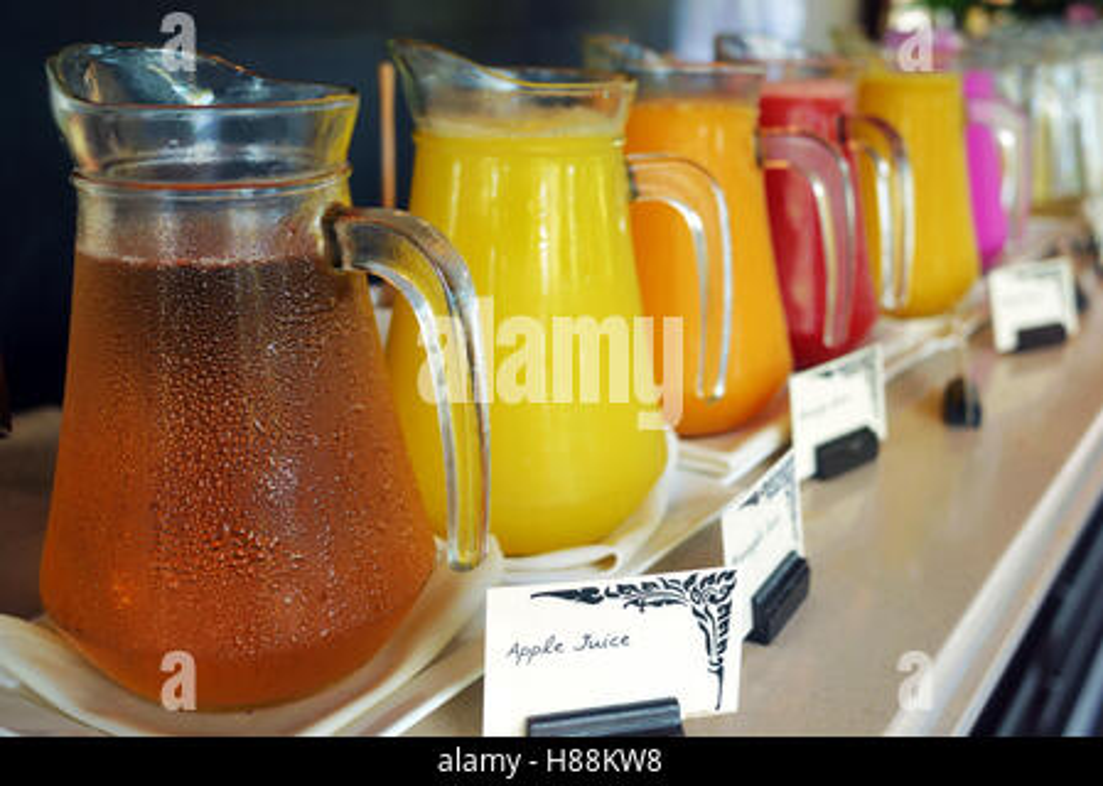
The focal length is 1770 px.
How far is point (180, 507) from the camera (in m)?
0.62
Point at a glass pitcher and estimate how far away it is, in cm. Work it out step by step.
Location: (239, 384)
Opposite edges: (200, 55), (273, 698)
Span in pixels = √((273 - 200)² + (698 - 55)²) = 647 px
True span ≈ 23.2 cm
Depth = focal length · true span / span in pixels = 1770 · 23.2 / 647 = 63.5 cm
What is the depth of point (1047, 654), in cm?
113.8
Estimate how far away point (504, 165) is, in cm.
75.0
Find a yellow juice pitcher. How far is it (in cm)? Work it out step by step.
Location: (546, 288)
Opposite edges: (522, 72), (576, 544)
Span in pixels = √((576 - 522)² + (544 - 72)²) = 475 px
True span ≈ 20.5 cm
Depth = focal length · true span / span in pixels = 1770 · 20.5 / 475 = 76.4 cm
